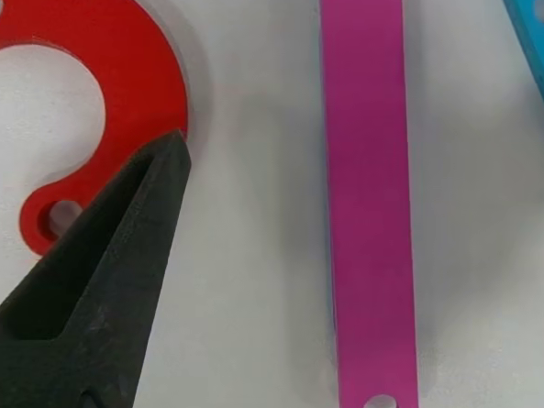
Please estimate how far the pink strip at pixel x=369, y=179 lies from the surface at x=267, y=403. 6.3 cm
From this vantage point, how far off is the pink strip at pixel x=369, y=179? 14.1 cm
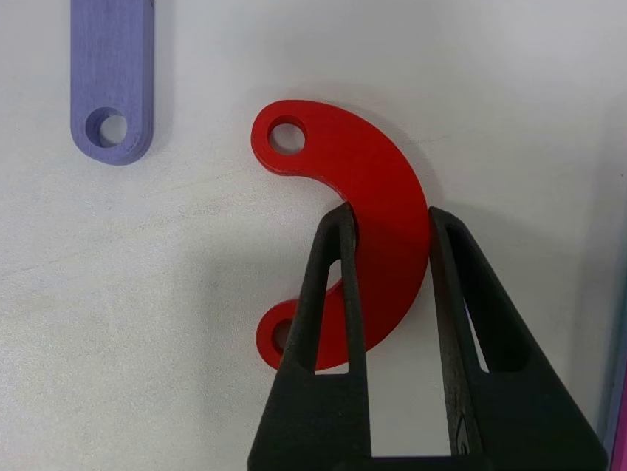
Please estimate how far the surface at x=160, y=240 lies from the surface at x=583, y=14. 13.0 cm
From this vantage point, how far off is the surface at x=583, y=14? 12.5 cm
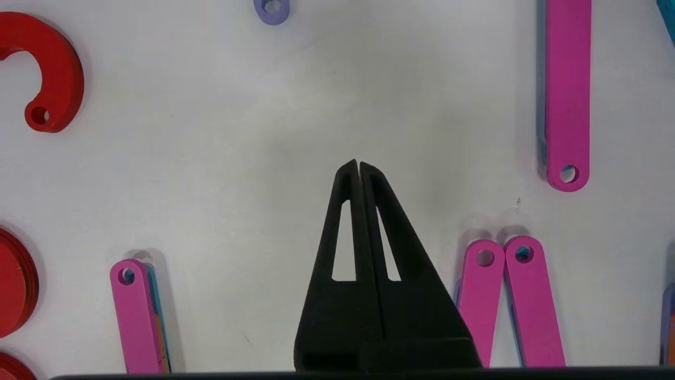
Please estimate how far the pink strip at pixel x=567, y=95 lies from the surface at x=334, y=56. 12.0 cm
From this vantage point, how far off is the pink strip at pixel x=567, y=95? 16.8 cm
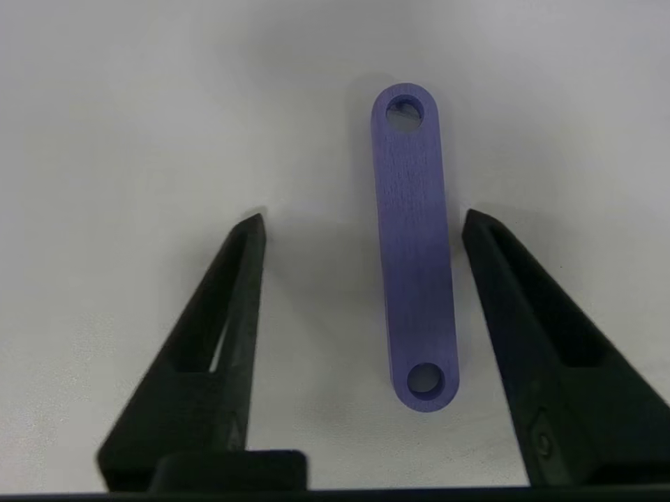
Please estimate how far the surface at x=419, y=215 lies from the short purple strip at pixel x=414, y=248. 0.9 cm
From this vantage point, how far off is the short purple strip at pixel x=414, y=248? 11.4 cm
